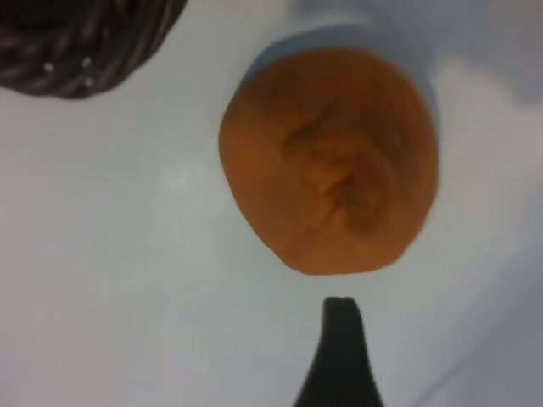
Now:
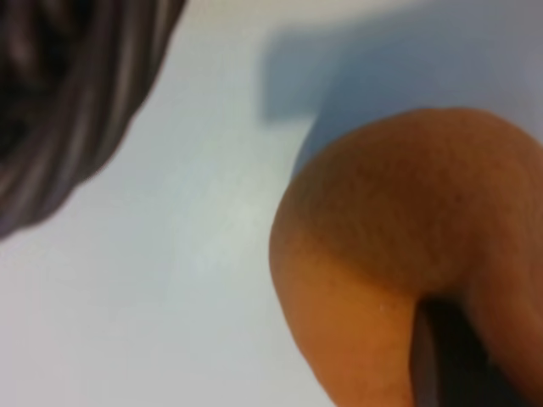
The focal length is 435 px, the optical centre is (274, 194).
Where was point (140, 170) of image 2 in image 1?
[144, 118]
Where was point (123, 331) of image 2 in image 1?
[124, 234]
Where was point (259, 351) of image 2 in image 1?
[221, 251]
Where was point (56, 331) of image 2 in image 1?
[73, 233]
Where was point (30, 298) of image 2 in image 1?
[55, 209]
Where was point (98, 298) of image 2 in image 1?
[107, 210]
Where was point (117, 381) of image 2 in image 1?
[117, 273]
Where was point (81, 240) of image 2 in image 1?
[97, 166]
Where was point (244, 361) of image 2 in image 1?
[211, 258]
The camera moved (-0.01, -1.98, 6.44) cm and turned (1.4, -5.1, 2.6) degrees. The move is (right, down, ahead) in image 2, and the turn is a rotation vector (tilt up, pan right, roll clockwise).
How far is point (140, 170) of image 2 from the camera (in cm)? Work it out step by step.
In image 1: (144, 118)
Lens distortion: small
Without the rotation = (144, 118) rotated by (-1.4, 5.1, -2.6) degrees = (183, 135)
Parallax in x = 183 - 140 = 43 px
Pixels from centre = 183 - 274 = -91 px
Depth = (focal length * move right - pixels from centre * move ahead) / parallax = (435 * (-0.01) - (-91) * 6.44) / 43 = (-4.35 - (-586.04)) / 43 = 581.69 / 43 = 13.5 cm
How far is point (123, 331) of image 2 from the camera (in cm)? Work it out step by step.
In image 1: (124, 234)
Lens distortion: small
Without the rotation = (124, 234) rotated by (-1.4, 5.1, -2.6) degrees = (168, 249)
Parallax in y = 249 - 331 = -82 px
Pixels from centre = 249 - 194 = 55 px
Depth = (focal length * move down - pixels from centre * move ahead) / parallax = (435 * (-1.98) - 55 * 6.44) / (-82) = (-861.3 - 354.2) / (-82) = -1215.5 / (-82) = 14.8 cm
